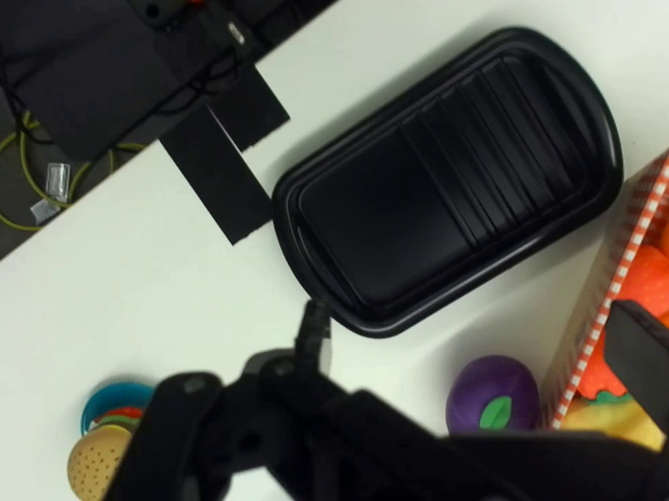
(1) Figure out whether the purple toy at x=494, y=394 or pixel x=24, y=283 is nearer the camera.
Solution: the purple toy at x=494, y=394
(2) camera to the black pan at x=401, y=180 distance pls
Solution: 40.9 centimetres
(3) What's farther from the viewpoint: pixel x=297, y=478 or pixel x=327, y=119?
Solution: pixel x=327, y=119
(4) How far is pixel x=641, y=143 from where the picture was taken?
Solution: 38.1 centimetres
